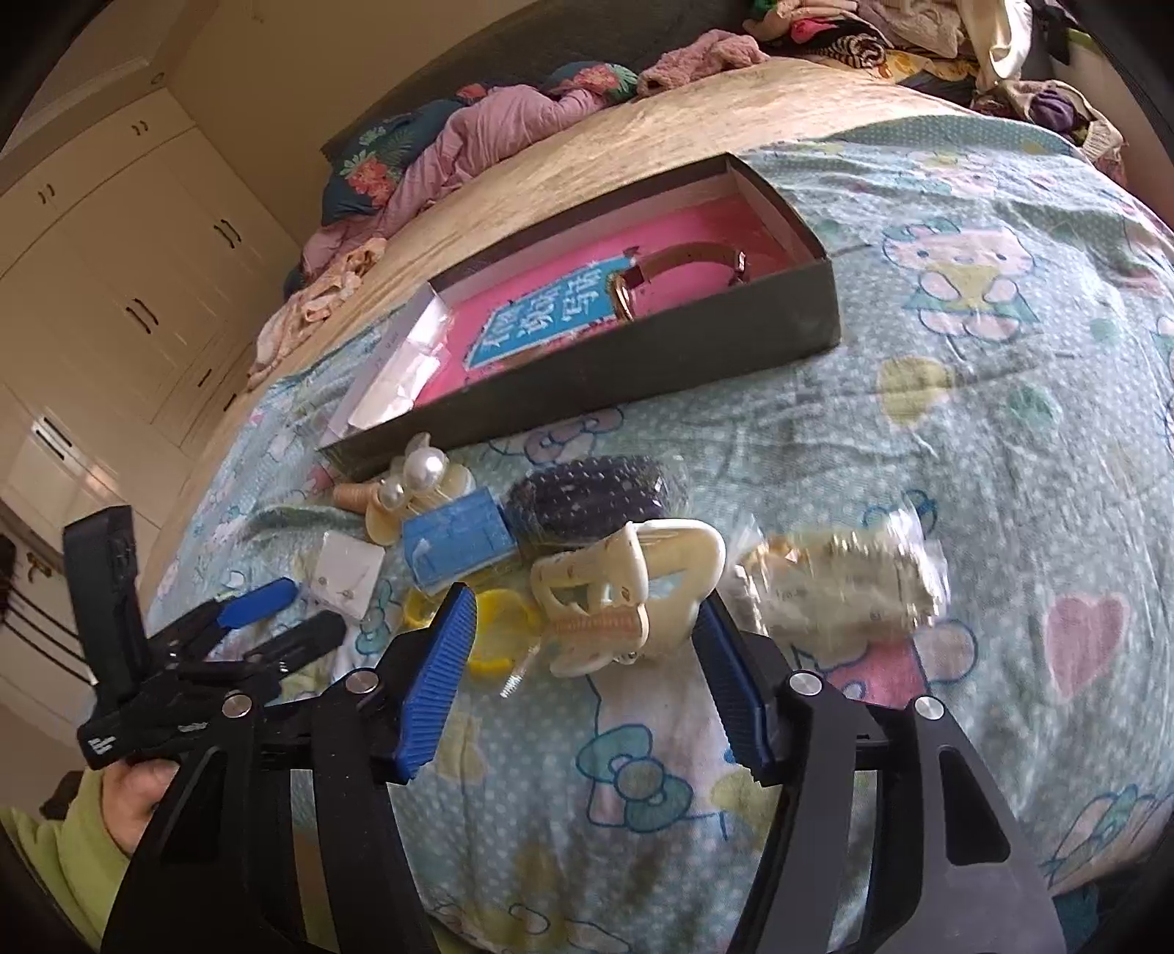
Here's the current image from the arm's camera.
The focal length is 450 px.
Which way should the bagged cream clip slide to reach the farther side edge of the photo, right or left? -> left
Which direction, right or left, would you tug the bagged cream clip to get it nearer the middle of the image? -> left
